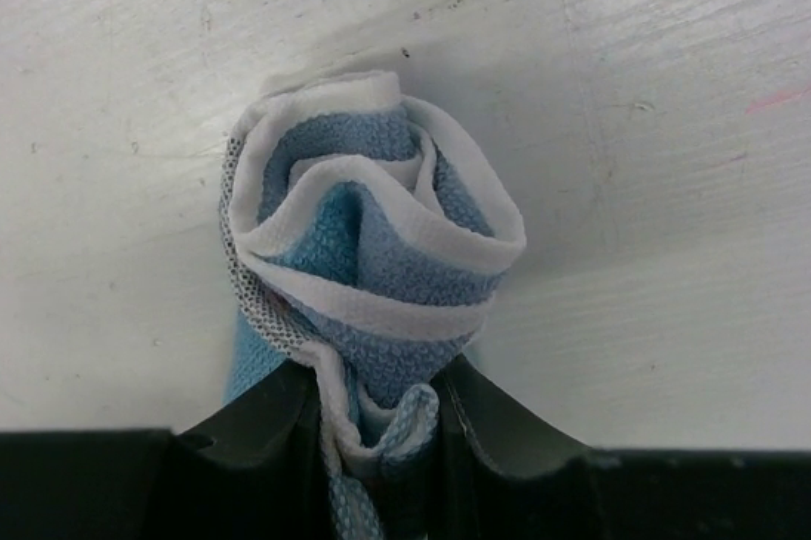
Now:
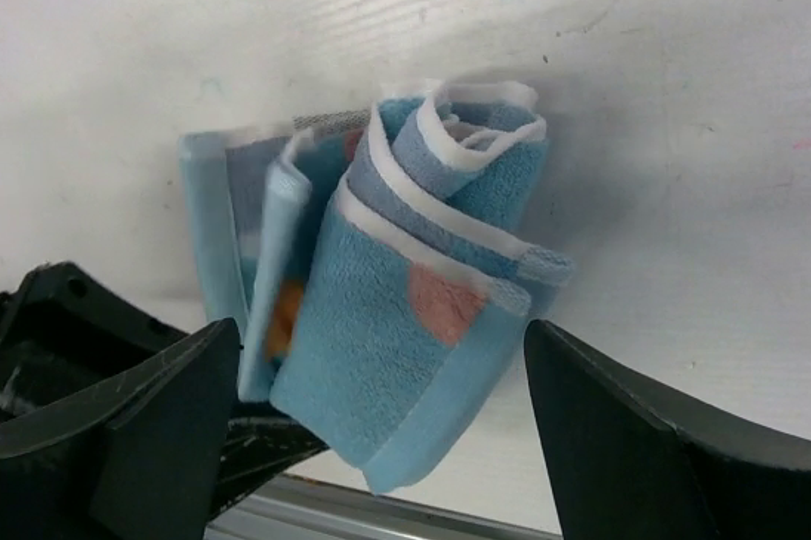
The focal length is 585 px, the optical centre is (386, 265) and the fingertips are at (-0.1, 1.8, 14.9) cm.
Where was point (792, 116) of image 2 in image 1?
[742, 74]
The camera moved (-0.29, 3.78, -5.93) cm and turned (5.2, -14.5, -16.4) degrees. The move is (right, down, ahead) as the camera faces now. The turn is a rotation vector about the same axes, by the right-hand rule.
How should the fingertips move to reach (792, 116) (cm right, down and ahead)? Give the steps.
In image 1: (742, 74)
Lens distortion: small
With the camera's turn undone = (742, 74) rotated by (-5.2, 14.5, 16.4) degrees = (1020, 247)
Shift in x = 1020 - 792 = 228 px
Pixels from centre = 1020 - 386 = 634 px
Depth = (focal length * move right - pixels from centre * move ahead) / shift = (585 * (-0.29) - 634 * (-5.93)) / 228 = (-169.65 - (-3759.62)) / 228 = 3589.97 / 228 = 15.7 cm
Right of the camera: about 11.1 cm
Down from the camera: about -4.1 cm
From the fingertips = (right, down, depth) - fingertips = (11.1, -4.1, 15.7) - (-0.1, 1.8, 14.9) = (11.2, -5.9, 0.8) cm
If I closed now, would that point be between the fingertips? no
